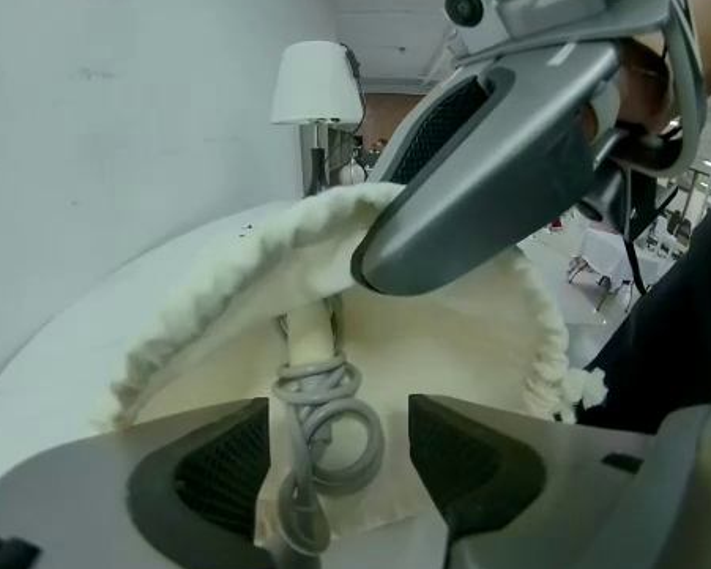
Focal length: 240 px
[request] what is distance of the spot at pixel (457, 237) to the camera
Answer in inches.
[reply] I'd estimate 2.7in.
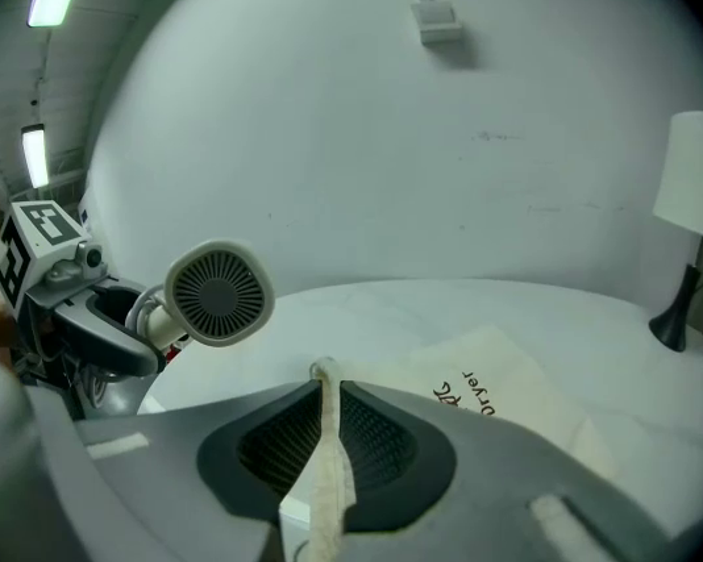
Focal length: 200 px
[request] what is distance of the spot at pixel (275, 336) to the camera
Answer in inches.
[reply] I'd estimate 14.3in.
